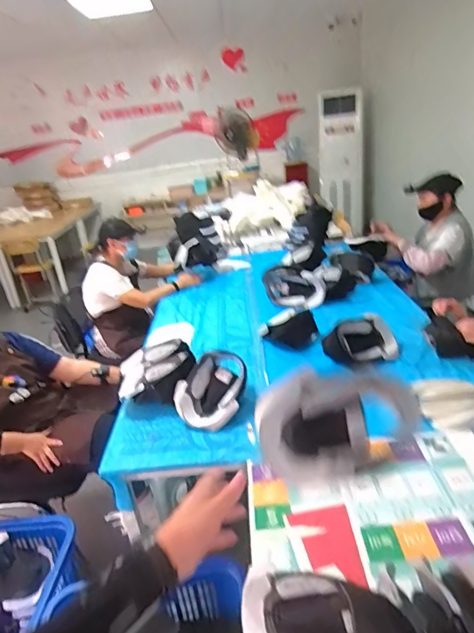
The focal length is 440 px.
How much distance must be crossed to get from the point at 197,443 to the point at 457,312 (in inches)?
40.82

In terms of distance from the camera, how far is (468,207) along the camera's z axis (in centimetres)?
229.8

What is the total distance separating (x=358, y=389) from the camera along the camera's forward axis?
29.65 inches

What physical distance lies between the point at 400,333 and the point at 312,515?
3.187ft

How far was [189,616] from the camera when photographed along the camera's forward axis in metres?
1.333

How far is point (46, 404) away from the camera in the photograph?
1684 mm

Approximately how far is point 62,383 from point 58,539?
1.862 feet

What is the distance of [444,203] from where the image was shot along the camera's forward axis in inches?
88.54

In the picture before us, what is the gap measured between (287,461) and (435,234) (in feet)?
6.606

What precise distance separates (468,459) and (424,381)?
303 mm

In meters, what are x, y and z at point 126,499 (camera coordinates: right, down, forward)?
(-0.344, 0.572, 1.374)

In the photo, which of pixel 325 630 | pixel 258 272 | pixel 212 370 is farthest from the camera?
pixel 258 272

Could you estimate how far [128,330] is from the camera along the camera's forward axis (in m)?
2.476

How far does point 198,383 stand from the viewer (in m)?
1.441

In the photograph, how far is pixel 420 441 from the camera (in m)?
1.187

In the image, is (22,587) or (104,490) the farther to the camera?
(104,490)

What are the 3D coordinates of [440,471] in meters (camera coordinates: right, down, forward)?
(0.500, 0.380, 1.083)

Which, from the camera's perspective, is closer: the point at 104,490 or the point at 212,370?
the point at 212,370

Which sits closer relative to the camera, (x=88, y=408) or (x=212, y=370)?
(x=212, y=370)

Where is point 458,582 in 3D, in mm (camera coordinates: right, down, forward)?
(391, 467, 775)

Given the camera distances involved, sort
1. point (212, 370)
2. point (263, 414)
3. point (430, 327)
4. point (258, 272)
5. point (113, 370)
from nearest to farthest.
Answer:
point (263, 414), point (212, 370), point (430, 327), point (113, 370), point (258, 272)

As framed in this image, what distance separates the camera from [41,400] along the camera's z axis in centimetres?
167.9

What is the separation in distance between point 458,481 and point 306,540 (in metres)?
0.398
